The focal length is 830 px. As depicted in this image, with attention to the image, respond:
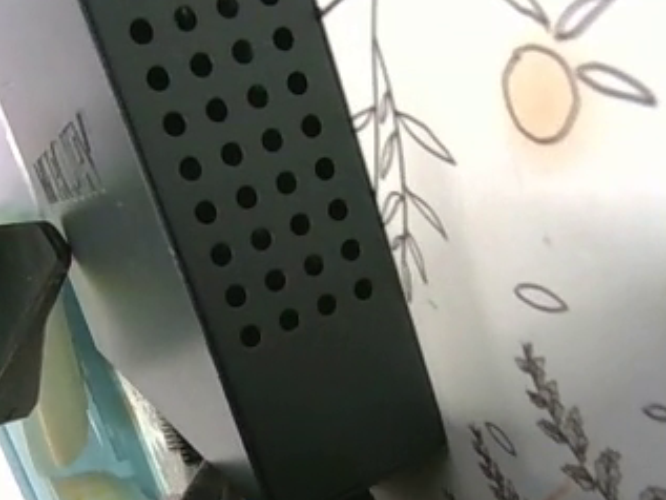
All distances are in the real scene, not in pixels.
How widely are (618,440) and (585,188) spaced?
0.02 meters

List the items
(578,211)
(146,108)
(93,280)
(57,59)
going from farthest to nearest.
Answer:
(93,280) → (57,59) → (146,108) → (578,211)

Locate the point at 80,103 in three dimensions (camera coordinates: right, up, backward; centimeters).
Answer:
(-3.5, 2.0, -11.6)

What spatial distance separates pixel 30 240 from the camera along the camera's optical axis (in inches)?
8.14

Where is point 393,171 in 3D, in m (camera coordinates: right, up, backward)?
(0.007, 0.008, -0.094)

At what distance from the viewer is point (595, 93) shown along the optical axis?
63 mm

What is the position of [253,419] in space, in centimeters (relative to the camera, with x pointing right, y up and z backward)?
(-1.0, -2.1, -10.0)

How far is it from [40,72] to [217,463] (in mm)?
71

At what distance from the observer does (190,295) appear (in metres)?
0.10

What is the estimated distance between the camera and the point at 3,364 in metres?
0.22

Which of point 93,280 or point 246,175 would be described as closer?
point 246,175

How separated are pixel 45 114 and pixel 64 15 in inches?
2.07

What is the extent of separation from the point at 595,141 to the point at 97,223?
0.10m

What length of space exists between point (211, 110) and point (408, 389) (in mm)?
42

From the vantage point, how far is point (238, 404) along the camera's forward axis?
100 millimetres

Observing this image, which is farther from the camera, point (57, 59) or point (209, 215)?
point (57, 59)

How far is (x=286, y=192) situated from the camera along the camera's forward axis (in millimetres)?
100

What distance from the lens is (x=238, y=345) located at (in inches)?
3.92

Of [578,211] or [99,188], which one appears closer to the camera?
[578,211]

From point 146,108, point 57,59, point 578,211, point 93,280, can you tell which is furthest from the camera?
point 93,280

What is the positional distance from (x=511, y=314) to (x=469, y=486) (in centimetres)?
3.2

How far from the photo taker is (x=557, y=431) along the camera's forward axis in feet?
0.27

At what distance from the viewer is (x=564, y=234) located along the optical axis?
0.07 m
